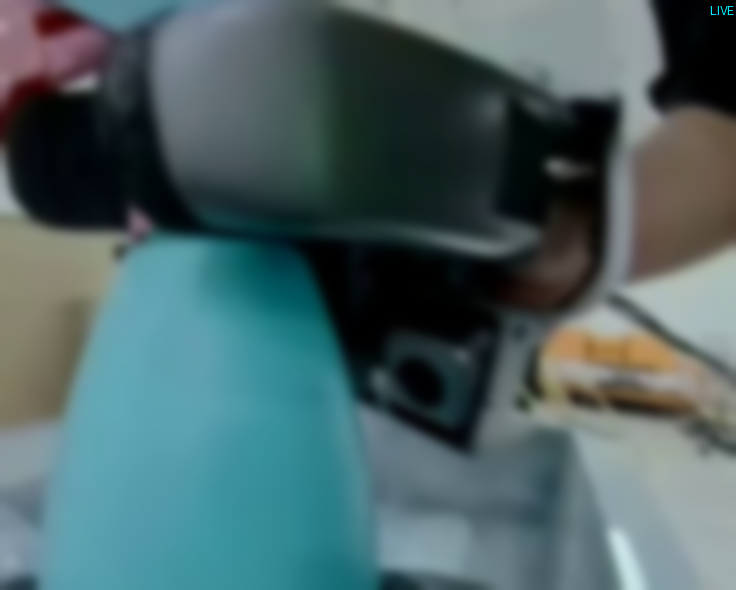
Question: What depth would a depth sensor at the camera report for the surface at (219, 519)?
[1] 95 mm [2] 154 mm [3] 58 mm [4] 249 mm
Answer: 3

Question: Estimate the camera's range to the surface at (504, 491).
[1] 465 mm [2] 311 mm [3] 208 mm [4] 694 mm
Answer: 1

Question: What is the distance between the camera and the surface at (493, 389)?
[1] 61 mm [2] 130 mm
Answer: 2

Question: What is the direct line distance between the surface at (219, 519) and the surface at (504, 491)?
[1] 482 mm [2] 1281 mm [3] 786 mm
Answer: 1

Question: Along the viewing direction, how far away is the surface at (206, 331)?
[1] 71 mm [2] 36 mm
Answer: 1

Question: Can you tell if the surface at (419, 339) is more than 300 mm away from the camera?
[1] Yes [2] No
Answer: 2

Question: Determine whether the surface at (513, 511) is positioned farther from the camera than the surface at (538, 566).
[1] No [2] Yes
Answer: 2

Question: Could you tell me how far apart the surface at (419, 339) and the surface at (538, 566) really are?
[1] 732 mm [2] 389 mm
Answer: 2

